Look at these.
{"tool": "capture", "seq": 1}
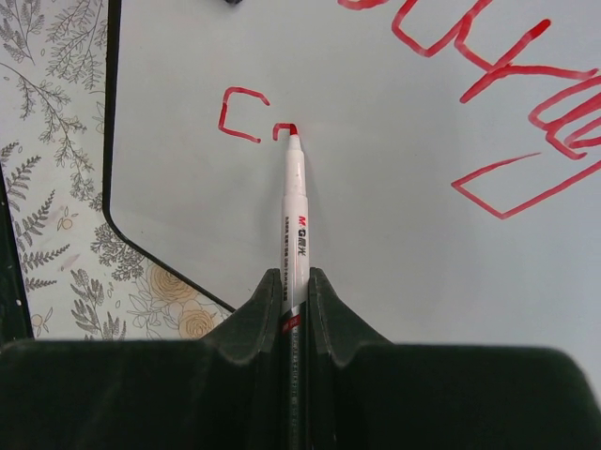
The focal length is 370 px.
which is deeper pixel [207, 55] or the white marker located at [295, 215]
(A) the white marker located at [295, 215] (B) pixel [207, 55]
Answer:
(B)
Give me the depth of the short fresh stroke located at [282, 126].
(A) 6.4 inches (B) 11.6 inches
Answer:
(A)
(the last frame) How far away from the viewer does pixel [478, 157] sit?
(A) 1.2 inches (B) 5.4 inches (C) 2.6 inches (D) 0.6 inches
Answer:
(B)
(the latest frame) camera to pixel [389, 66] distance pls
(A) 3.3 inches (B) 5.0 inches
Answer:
(B)
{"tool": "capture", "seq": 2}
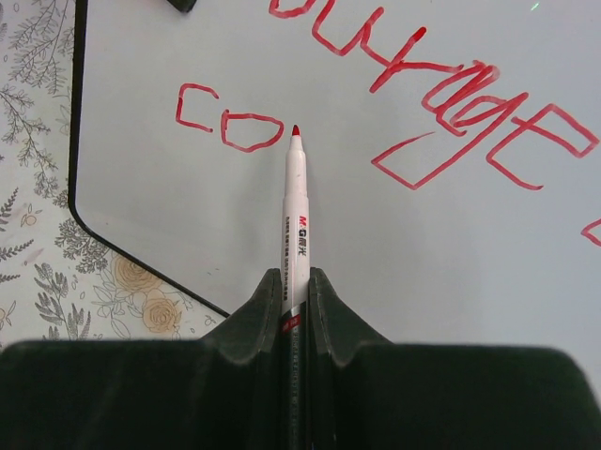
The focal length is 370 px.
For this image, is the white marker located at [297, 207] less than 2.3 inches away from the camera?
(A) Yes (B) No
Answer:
(B)
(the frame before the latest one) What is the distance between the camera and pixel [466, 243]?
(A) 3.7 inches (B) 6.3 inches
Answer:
(B)
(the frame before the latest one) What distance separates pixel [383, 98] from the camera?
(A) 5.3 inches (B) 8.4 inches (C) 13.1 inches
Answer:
(A)
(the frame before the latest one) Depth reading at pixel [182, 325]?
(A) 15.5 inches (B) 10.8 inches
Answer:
(B)
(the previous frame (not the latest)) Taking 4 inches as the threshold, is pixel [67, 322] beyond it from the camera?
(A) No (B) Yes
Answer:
(B)
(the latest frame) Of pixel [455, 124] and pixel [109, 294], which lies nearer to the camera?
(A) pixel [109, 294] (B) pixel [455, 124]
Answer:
(B)
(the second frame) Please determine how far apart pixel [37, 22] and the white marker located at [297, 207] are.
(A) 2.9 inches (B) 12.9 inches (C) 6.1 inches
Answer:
(B)
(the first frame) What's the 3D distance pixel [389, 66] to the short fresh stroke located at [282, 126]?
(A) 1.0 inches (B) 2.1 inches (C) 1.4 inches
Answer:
(B)
